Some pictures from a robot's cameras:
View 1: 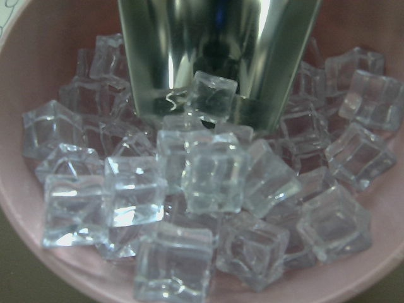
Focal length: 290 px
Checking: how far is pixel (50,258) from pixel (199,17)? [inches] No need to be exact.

about 4 inches

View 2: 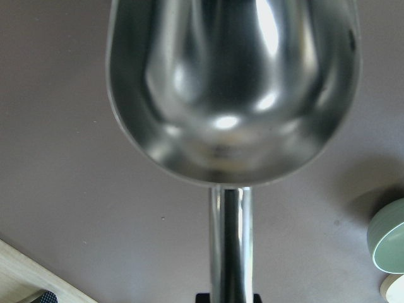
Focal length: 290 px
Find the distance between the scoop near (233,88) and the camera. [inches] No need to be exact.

about 5 inches

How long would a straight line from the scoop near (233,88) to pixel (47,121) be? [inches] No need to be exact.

about 11 inches

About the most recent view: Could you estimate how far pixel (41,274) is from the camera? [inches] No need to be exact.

about 18 inches

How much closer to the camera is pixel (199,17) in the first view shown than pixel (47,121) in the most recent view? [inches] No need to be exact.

8 inches

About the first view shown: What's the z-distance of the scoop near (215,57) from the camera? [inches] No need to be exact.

about 5 inches

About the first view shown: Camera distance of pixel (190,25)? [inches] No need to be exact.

about 5 inches

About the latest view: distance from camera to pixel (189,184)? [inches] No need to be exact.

about 15 inches

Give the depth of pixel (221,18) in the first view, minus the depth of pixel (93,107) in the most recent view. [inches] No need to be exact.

-8 inches

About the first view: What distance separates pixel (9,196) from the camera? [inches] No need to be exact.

about 4 inches

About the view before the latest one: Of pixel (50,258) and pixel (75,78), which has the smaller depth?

pixel (50,258)

